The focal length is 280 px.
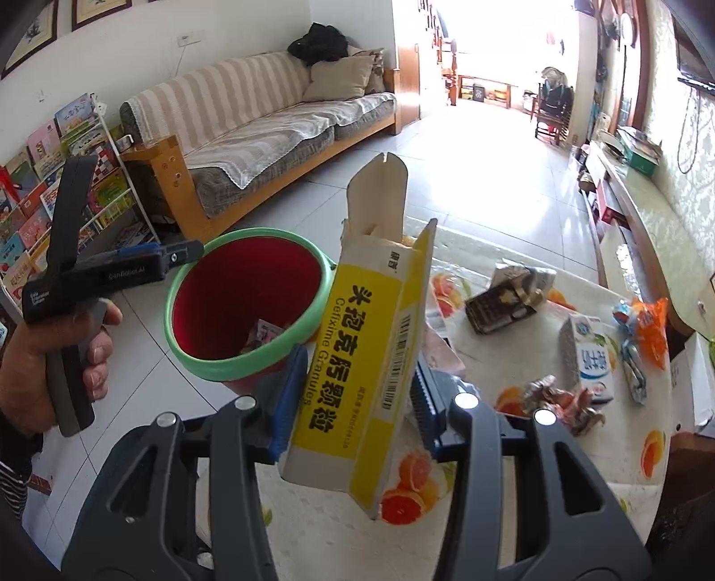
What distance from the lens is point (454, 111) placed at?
110.65 inches

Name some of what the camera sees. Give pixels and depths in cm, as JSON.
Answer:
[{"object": "yellow medicine box", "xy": [366, 353], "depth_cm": 9.7}, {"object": "dark torn packet", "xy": [505, 299], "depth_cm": 28.3}]

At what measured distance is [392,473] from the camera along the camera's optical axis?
0.199 metres

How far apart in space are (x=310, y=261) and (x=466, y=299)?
0.217 metres

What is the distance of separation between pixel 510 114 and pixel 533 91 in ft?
2.609

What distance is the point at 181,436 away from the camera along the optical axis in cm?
5.9

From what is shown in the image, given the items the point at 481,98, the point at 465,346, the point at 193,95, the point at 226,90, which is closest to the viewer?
the point at 465,346

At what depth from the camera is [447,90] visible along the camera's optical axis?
9.637 ft

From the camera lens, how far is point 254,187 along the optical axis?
3.448 ft

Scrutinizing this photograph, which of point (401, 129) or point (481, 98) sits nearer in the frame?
point (401, 129)

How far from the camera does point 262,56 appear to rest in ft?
4.272

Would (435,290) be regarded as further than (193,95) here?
No

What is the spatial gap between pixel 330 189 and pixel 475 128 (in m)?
1.878

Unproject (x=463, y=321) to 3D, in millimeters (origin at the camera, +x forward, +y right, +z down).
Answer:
(306, 127, 48)

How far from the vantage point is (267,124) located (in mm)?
1285

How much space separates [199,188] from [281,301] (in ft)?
2.270

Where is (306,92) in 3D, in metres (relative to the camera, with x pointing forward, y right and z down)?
(1.670, -0.362, -1.392)

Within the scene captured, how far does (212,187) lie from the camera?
0.871 metres
